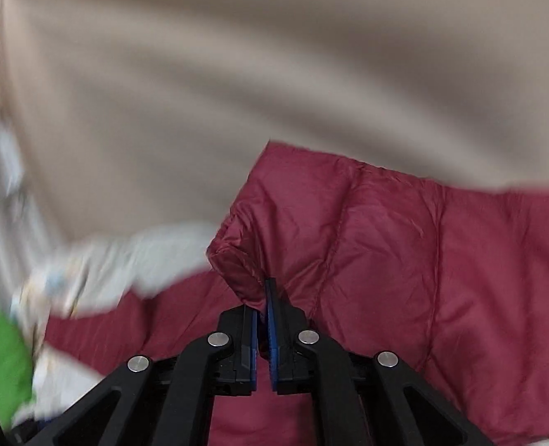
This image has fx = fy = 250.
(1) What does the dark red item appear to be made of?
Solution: Fabric or soft leather
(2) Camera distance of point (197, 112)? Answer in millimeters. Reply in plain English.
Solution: Point (197, 112) lies at roughly 256 mm from the camera.
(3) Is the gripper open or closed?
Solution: Nearly closed
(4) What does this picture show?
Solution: A black gripper is at a dark red garment-like item, with a blurry beige surface behind it and a bit of green at the left edge.
